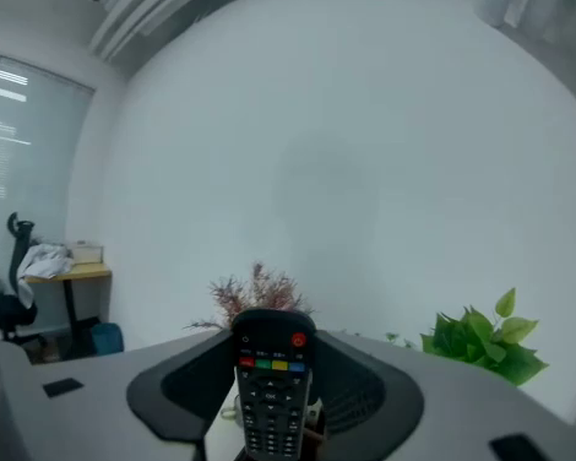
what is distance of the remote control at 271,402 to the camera 3.5 in.
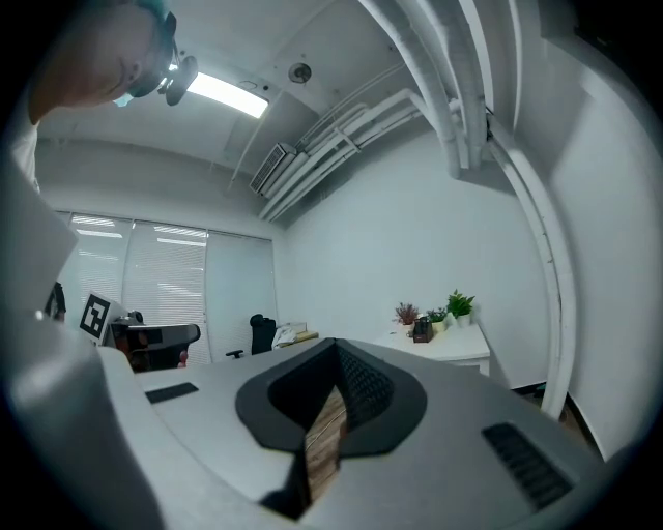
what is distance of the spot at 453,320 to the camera 42.4 in.
